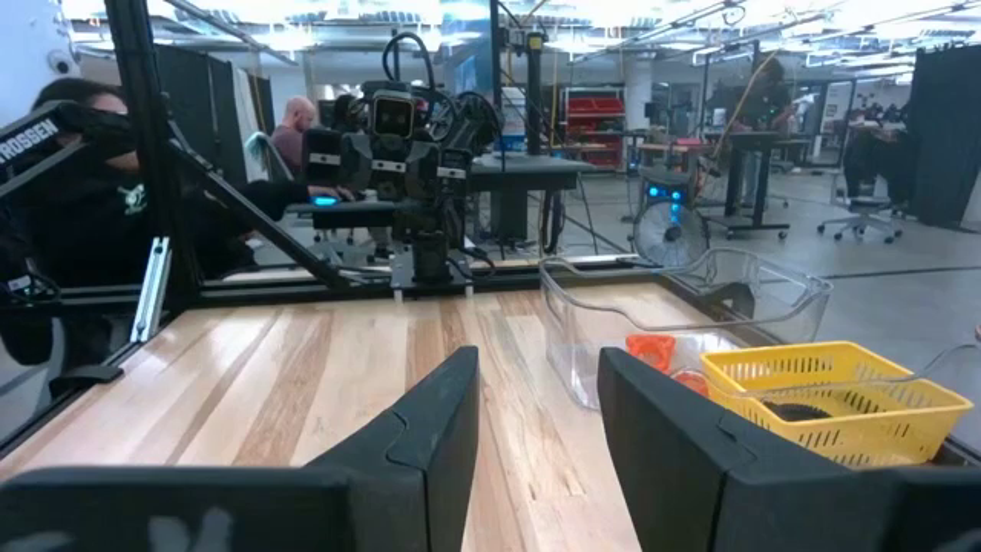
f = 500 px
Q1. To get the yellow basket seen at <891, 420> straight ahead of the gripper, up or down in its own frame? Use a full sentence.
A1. In the gripper's frame, the vertical direction toward the yellow basket seen at <891, 420> is down.

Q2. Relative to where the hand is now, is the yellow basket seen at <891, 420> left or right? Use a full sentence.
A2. To line up with the yellow basket seen at <891, 420>, the gripper must shift right.

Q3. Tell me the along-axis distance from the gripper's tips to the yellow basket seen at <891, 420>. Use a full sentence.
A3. The approach-axis offset between the TCP and the yellow basket seen at <891, 420> is 19.0cm.

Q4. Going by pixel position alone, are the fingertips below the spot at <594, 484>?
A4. No.

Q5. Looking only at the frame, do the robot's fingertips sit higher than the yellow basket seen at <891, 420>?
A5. Yes.

